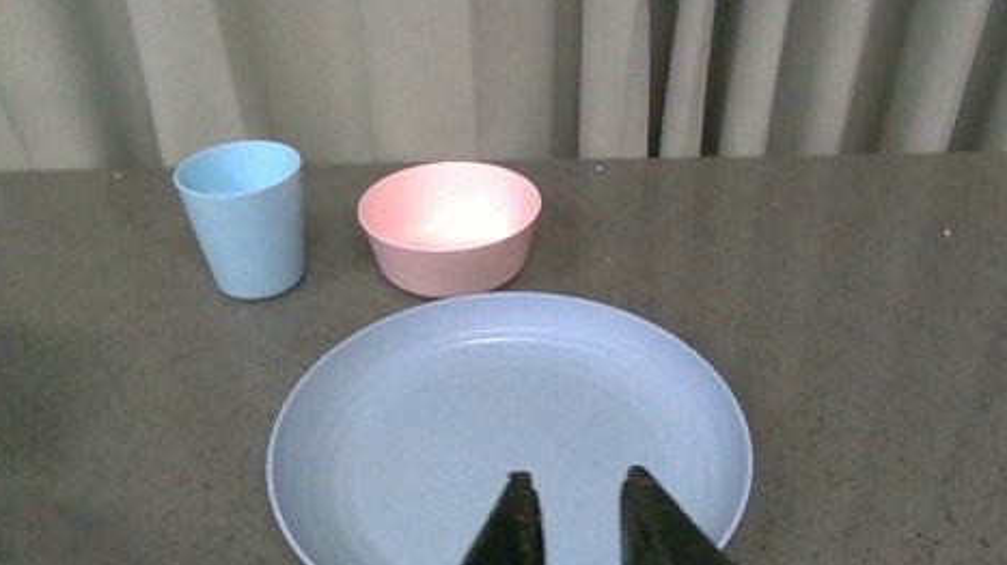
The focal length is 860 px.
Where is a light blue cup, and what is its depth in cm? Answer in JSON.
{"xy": [264, 255], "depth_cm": 52.5}
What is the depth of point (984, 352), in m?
0.489
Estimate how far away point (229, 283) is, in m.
0.538
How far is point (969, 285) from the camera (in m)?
0.547
